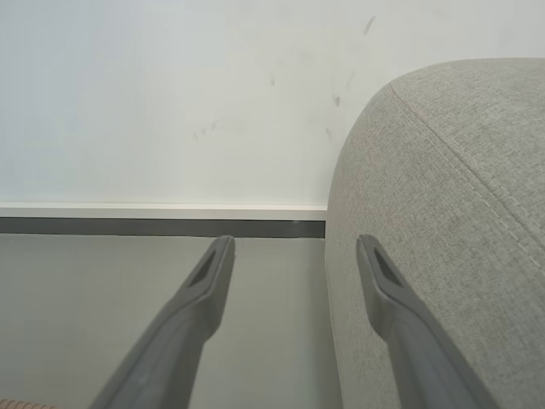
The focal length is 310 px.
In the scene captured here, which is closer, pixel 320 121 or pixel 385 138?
pixel 385 138

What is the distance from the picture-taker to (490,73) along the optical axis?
19.5cm

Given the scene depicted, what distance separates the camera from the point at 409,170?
17.4 cm

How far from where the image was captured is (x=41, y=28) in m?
0.426

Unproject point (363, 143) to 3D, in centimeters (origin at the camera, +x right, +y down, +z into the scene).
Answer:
(7.4, -5.0, 24.9)

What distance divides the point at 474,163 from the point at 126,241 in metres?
0.569

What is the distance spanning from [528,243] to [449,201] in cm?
4.3

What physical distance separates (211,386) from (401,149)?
346 mm

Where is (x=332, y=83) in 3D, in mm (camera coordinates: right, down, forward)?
(84, -165, 428)

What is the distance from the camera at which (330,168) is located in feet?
1.624

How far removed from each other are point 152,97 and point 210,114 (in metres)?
0.082

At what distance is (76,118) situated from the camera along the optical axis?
0.487m

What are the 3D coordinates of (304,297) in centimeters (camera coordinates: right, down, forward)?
(5.0, 14.2, 46.0)

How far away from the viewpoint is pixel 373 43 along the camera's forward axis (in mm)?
397

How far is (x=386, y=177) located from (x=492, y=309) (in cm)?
11.3

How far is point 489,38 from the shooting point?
0.378m

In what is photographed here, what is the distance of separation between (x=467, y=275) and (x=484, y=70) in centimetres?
16.9

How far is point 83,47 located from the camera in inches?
17.10

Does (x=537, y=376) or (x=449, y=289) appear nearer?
(x=537, y=376)

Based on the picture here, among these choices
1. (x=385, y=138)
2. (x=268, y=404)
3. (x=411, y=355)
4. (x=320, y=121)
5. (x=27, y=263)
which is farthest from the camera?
(x=27, y=263)

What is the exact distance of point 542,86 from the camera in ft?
0.529

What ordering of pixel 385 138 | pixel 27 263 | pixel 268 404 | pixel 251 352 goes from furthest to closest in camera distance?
1. pixel 27 263
2. pixel 251 352
3. pixel 268 404
4. pixel 385 138
